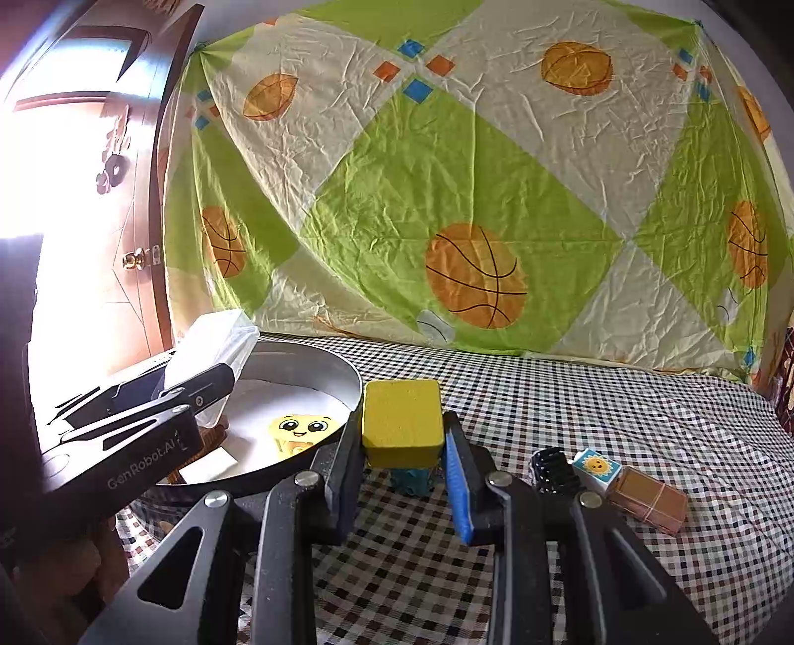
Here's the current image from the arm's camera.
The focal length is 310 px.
[request] need width of the yellow block
A rough figure will do. Answer in a sentence.
[reply] That'd be about 1 inch.
[request] Tell me which of the yellow block and the yellow toy at (x=296, y=433) is more distant from the lens. Answer in a sentence.
[reply] The farther one is the yellow toy.
[request] Could you estimate how far the small sun-printed box at (x=596, y=471) is from the camera? A rough figure will do. Answer in a sentence.
[reply] Its depth is about 7 inches.
[request] distance from the yellow toy at (x=296, y=433) to the small sun-printed box at (x=596, y=471)? A rough figure will do. Tell me briefly.
[reply] Just about 9 inches.
